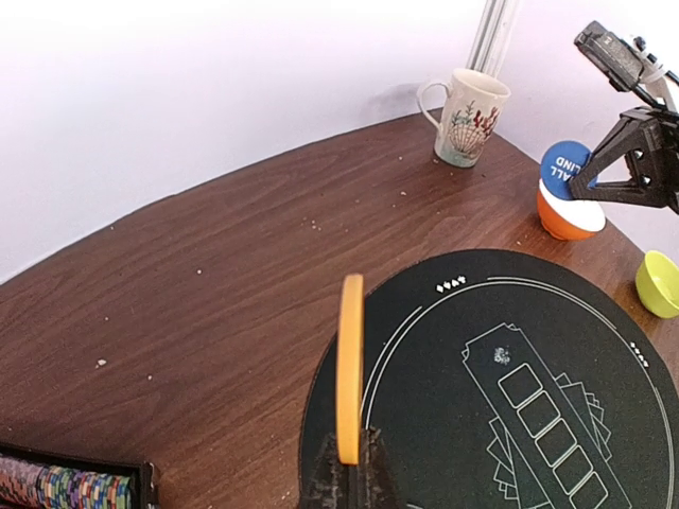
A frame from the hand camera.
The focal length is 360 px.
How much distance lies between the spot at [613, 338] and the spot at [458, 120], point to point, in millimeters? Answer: ~372 millimeters
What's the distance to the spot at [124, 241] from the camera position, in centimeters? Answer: I'd estimate 36.1 centimeters.
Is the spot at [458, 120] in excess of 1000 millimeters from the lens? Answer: no
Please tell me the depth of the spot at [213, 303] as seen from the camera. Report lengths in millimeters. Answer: About 331 millimeters.
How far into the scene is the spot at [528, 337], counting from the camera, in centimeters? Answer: I'd estimate 35.2 centimeters.
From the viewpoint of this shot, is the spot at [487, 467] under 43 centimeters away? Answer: yes
